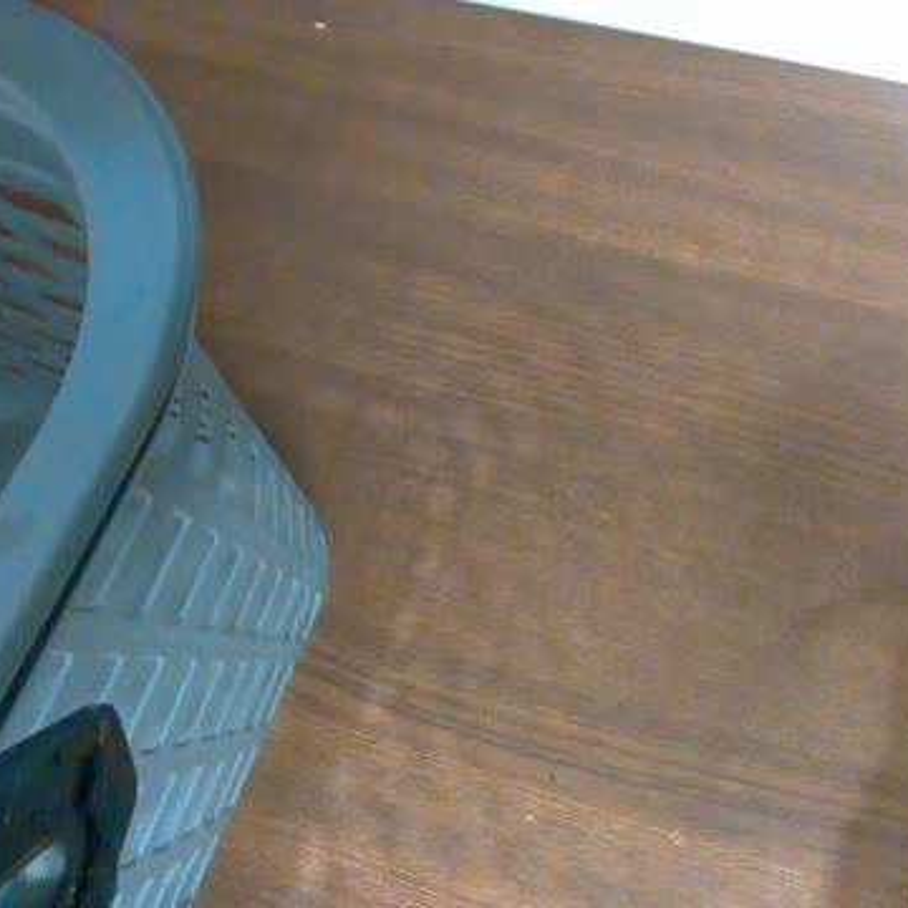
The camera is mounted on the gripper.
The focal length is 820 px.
The left/right gap between the gripper fingers and the grey perforated plastic basket near 23,402 measures 26 cm left.
Projected onto the approach axis, the distance from the fingertips to the grey perforated plastic basket near 23,402 comes to 31 cm.
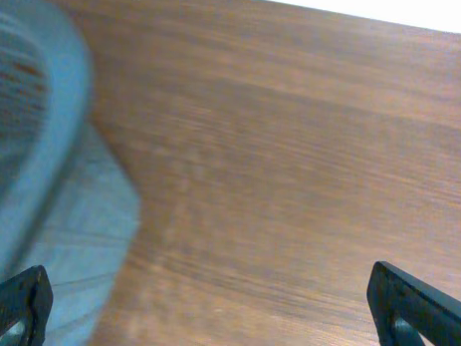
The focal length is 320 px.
The left/right gap between the gripper fingers and the grey perforated plastic basket near 15,199 measures 8 cm left.
Projected onto the approach axis, the distance from the fingertips to the grey perforated plastic basket near 15,199 comes to 4 cm.
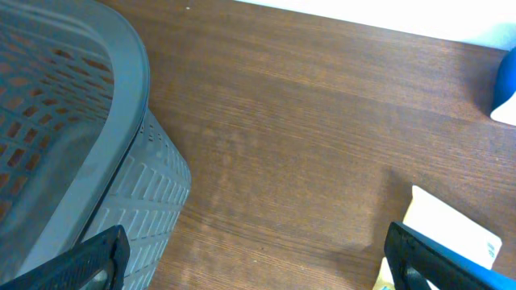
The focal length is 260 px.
The left/right gap between the gripper fingers and the grey perforated plastic basket near 95,172 measures 8 cm left.
Projected onto the approach axis, the distance from the fingertips to the grey perforated plastic basket near 95,172 comes to 4 cm.
